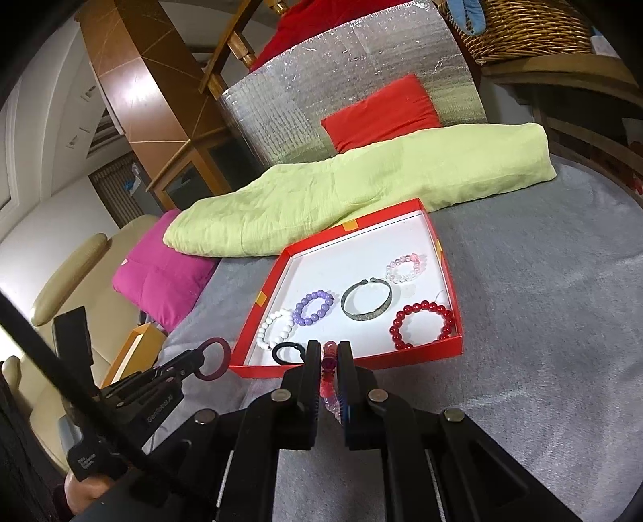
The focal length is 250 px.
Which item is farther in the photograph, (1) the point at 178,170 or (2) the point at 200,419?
(1) the point at 178,170

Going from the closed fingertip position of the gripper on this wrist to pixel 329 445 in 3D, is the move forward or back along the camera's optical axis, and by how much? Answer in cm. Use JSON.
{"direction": "forward", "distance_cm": 5.1}

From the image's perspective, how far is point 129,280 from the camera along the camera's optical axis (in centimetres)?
57.3

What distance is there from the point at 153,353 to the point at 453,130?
0.826 metres

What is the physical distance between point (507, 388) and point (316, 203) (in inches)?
16.28

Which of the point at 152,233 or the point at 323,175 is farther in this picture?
the point at 152,233

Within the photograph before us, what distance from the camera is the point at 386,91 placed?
655mm

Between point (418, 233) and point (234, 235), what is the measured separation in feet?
1.215

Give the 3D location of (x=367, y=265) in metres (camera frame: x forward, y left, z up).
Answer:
(0.343, -0.057, 0.025)

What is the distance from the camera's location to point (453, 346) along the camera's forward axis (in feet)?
0.588

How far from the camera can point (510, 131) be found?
0.898 ft

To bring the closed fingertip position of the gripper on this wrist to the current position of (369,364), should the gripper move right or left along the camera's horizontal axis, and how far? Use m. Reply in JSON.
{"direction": "right", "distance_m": 0.037}

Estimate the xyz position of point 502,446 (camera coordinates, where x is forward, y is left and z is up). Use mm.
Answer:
(111, -125, -115)

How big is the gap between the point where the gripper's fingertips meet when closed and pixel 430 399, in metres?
0.111

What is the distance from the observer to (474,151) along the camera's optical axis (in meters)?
0.311

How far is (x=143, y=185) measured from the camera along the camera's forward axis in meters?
3.106

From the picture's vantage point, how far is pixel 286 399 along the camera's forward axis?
0.249 feet

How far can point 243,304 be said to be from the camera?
446 mm

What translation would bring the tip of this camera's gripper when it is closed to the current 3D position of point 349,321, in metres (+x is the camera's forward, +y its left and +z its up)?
(0.150, -0.026, -0.007)

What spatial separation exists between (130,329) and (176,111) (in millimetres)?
876

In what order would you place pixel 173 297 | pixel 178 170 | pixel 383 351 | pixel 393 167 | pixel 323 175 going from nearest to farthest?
pixel 383 351
pixel 393 167
pixel 323 175
pixel 173 297
pixel 178 170

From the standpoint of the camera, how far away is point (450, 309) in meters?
0.223

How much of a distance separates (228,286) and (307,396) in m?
0.500

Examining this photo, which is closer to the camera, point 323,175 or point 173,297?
point 323,175

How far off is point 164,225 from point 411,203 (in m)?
0.753

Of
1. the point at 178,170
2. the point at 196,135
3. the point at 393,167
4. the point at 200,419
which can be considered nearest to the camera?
the point at 200,419

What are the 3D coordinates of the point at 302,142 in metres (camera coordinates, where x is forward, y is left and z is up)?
(0.925, 0.099, 0.596)
